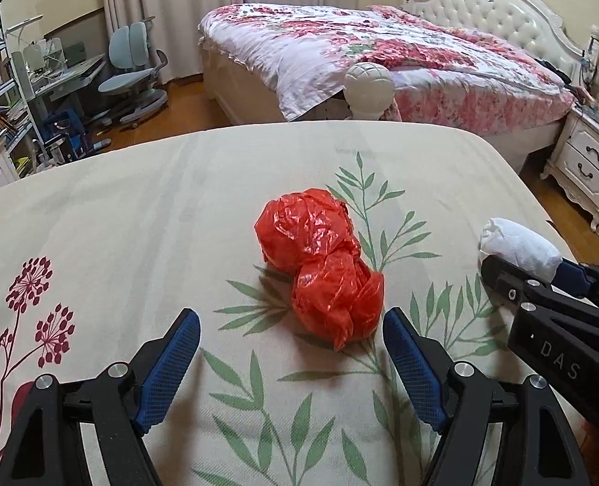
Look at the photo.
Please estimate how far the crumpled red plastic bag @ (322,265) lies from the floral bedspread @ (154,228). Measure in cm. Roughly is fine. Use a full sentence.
Between the crumpled red plastic bag @ (322,265) and the floral bedspread @ (154,228), the distance is 13 centimetres.

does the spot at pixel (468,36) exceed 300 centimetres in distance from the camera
No.

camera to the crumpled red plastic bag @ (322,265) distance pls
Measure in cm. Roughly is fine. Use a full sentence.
The crumpled red plastic bag @ (322,265) has a depth from the camera of 11 centimetres.

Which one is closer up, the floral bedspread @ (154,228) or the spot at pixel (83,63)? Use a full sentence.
Between the floral bedspread @ (154,228) and the spot at pixel (83,63), the lens is nearest to the floral bedspread @ (154,228).

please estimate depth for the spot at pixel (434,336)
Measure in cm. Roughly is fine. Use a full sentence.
From where the picture was taken, the spot at pixel (434,336) is about 13 centimetres away.

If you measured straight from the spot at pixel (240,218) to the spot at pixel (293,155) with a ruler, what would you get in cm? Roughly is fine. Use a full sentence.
The straight-line distance between the spot at pixel (240,218) and the spot at pixel (293,155) is 8 centimetres.

